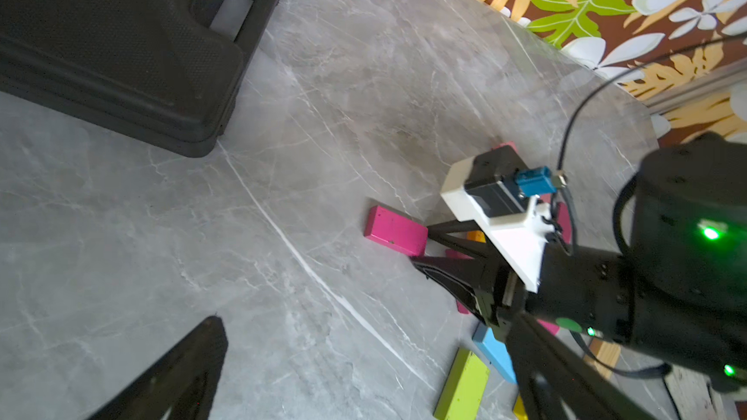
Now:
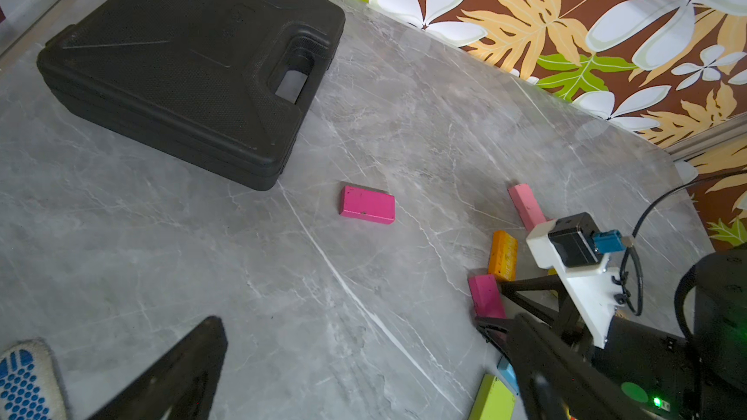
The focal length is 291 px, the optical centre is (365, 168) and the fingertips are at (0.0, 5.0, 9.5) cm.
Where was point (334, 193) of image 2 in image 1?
[293, 157]
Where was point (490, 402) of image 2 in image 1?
[464, 378]
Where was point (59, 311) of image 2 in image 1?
out of view
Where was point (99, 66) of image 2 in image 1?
out of view
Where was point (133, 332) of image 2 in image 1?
[18, 352]
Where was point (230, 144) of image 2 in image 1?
[132, 97]
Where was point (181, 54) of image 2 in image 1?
out of view
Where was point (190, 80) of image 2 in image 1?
out of view
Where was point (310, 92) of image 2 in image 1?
[258, 25]
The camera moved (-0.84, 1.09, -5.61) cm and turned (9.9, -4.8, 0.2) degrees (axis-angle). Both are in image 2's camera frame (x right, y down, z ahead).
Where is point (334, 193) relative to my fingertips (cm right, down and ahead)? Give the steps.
Match in image 1: (293, 157)
Lens distortion: small
Corrected for the turn = (293, 157) rotated by (-9.9, 4.8, -0.2) degrees = (318, 208)
Parallax in x = 318 - 334 = -16 px
Pixels from centre = 318 - 365 = -47 px
Depth = (focal length × move right - pixels from centre × move ahead) / parallax = (291 × (-0.84) - (-47) × (-5.61)) / (-16) = (-244.44 - 263.67) / (-16) = -508.11 / (-16) = 31.8 cm
Right of the camera ≈ -3.4 cm
Down from the camera ≈ 2.5 cm
Offset = (right, down, depth) - fingertips = (-3.4, 2.5, 31.8) - (0.0, 5.0, 9.5) = (-3.4, -2.5, 22.3) cm
Between the fingers? no
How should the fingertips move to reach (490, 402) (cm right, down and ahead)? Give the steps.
Match in image 1: (464, 378)
Lens distortion: small
Corrected for the turn = (464, 378) rotated by (-9.9, 4.8, -0.2) degrees = (512, 476)
Parallax in y = 476 - 402 = 74 px
Pixels from centre = 476 - 168 = 308 px
Depth = (focal length × move down - pixels from centre × move ahead) / parallax = (291 × 1.09 - 308 × (-5.61)) / 74 = (317.19 - (-1727.88)) / 74 = 2045.07 / 74 = 27.6 cm
Right of the camera ≈ 11.9 cm
Down from the camera ≈ 20.8 cm
Offset = (right, down, depth) - fingertips = (11.9, 20.8, 27.6) - (0.0, 5.0, 9.5) = (11.9, 15.8, 18.1) cm
Between the fingers? no
